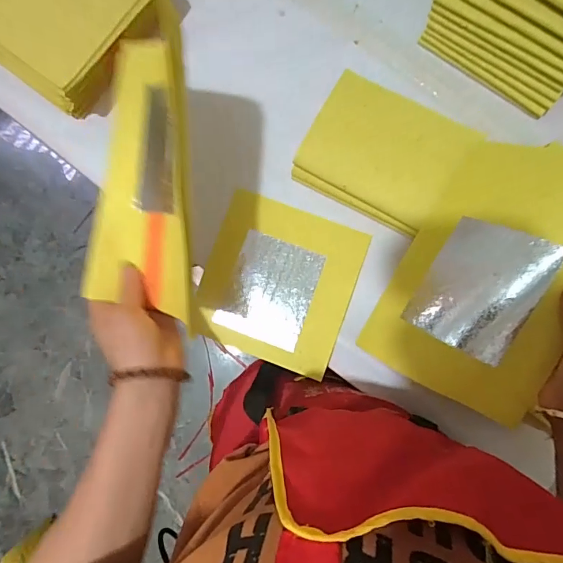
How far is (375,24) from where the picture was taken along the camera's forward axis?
1.607 feet

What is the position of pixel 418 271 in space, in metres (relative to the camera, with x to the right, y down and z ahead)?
(0.124, -0.009, 0.387)

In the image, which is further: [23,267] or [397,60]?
[23,267]

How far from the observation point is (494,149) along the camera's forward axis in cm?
39.0

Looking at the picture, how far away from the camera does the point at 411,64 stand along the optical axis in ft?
1.56

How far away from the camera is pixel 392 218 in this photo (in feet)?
1.38

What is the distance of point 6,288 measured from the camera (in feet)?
4.60

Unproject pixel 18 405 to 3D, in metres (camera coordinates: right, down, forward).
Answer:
(-0.831, 0.393, 1.351)

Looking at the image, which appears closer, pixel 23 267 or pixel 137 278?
pixel 137 278

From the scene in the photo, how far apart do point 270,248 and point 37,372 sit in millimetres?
1254

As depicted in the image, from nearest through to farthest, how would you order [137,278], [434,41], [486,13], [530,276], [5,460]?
[530,276] < [137,278] < [486,13] < [434,41] < [5,460]

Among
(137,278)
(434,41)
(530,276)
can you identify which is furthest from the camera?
(434,41)

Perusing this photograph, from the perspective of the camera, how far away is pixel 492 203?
38.2 centimetres

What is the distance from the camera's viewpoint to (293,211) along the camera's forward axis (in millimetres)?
457

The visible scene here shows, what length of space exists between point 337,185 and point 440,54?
19.7cm

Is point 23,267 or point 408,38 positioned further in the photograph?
point 23,267

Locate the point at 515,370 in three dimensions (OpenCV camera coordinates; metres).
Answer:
(0.190, 0.072, 0.346)

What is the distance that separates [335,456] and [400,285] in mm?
191

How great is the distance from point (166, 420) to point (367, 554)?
19.4cm

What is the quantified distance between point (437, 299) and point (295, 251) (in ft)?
0.51

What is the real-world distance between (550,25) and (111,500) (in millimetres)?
538

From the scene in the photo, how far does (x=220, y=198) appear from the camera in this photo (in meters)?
0.48

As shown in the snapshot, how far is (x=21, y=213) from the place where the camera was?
139.0 centimetres
